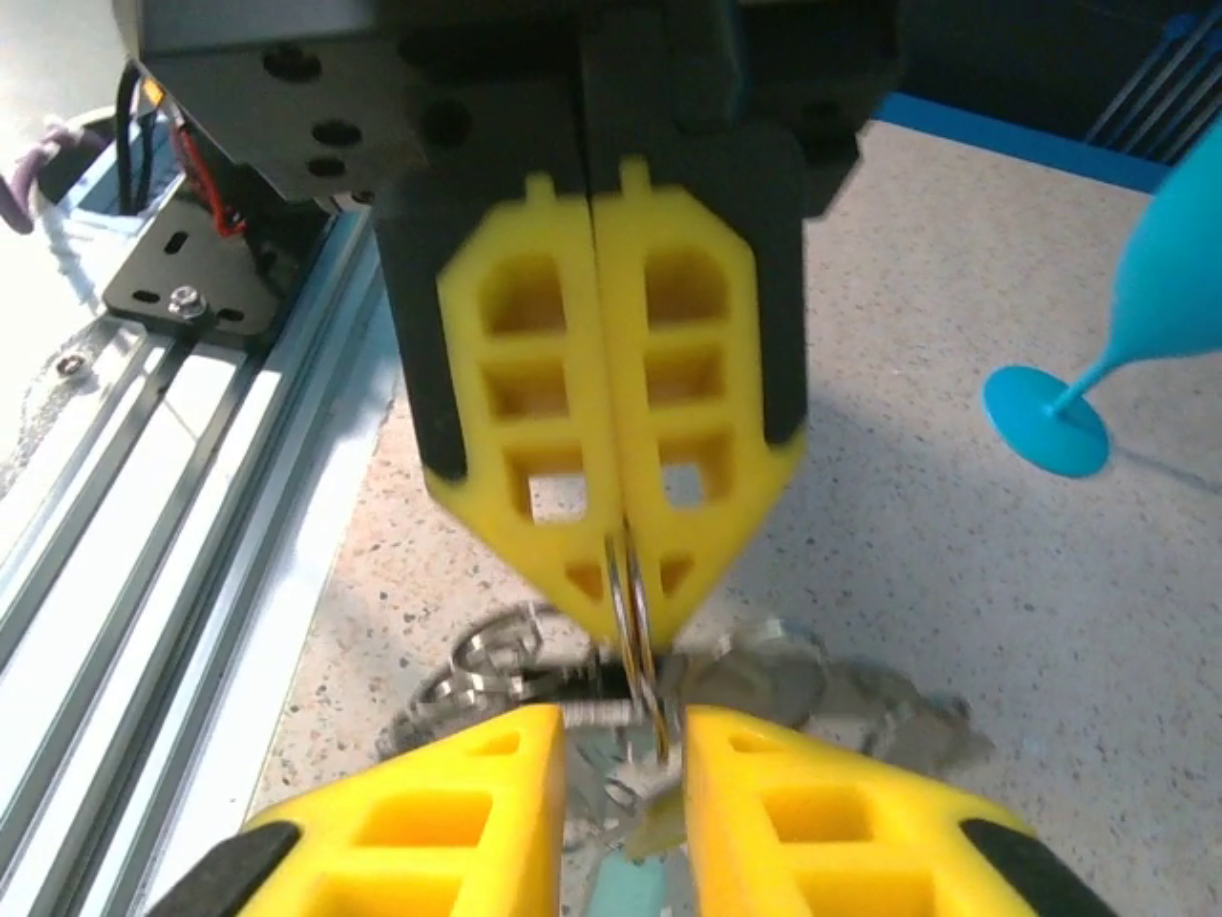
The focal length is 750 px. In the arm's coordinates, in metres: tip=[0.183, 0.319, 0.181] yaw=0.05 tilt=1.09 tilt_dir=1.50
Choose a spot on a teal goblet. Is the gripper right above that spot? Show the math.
Teal goblet: at (1079, 392)
Spot straight below the gripper: (493, 893)
Error right in the image ≈ 0.279 m
Error up in the image ≈ 0.228 m
Image right, in the arm's axes = (cos(yaw), sin(yaw)) = (cos(0.05), sin(0.05)) = (0.999, 0.050)
Image up, in the arm's axes = (-sin(yaw), cos(yaw)) = (-0.050, 0.999)
Move = error right × image right + error up × image up = 0.279 × (0.999, 0.050) + 0.228 × (-0.050, 0.999) = (0.267, 0.242) m
Goal = tip + move = (0.183, 0.319) + (0.267, 0.242) = (0.450, 0.561) m
Length of the move = √(0.267² + 0.242²) = 0.360 m
Lined up (within 0.02 m)? 0.360 ≥ 0.02, so no
